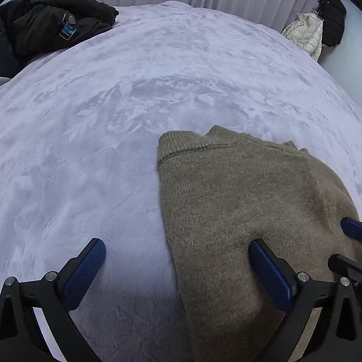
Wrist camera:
Tell me the distance from the viewpoint to the tan knit sweater at pixel column 244, row 208.
A) 115 millimeters
B) 53 millimeters

A

Give the depth of the lilac blanket at pixel column 91, row 139 relative to the camera.
A) 74 millimeters
B) 149 millimeters

B

Judging by depth only, is pixel column 209, row 294 nearer to the viewer than pixel column 186, row 137?
A) Yes
B) No

A

